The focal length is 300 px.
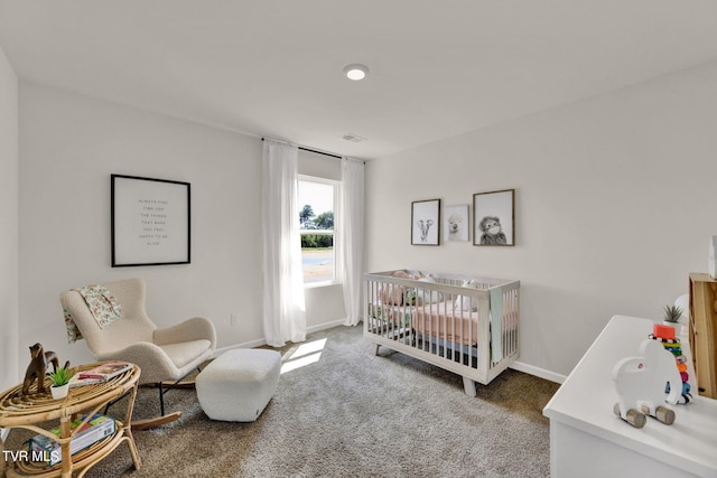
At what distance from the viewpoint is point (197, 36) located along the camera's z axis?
5.51 ft

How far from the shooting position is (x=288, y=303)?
11.6 feet

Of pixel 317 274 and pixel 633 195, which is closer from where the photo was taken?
pixel 633 195

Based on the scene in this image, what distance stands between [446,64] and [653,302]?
7.15 ft

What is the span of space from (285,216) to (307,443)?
229 centimetres

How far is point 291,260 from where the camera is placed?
355 cm

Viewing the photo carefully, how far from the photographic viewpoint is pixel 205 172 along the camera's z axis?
3035 millimetres

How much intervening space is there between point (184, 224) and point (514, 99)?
10.1 ft

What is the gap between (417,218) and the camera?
3672 millimetres

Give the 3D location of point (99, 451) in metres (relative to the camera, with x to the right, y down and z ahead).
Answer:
(-1.25, 1.03, 1.47)

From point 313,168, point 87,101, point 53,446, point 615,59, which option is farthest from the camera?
point 313,168

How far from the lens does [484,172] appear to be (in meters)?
3.04

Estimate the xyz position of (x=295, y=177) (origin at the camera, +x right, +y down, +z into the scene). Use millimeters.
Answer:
(-738, -718, 3553)

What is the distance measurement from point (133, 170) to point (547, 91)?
341cm

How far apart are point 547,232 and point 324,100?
2.18 m

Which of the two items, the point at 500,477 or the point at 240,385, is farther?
the point at 240,385

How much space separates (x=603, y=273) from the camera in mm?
2348

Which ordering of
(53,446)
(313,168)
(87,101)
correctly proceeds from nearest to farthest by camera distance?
(53,446)
(87,101)
(313,168)

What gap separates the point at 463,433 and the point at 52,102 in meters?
3.72

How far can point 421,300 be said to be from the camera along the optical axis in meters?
3.02

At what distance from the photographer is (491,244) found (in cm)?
298

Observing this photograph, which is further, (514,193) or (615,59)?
(514,193)

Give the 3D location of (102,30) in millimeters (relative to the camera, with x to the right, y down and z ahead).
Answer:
(-1376, -1120, 1639)
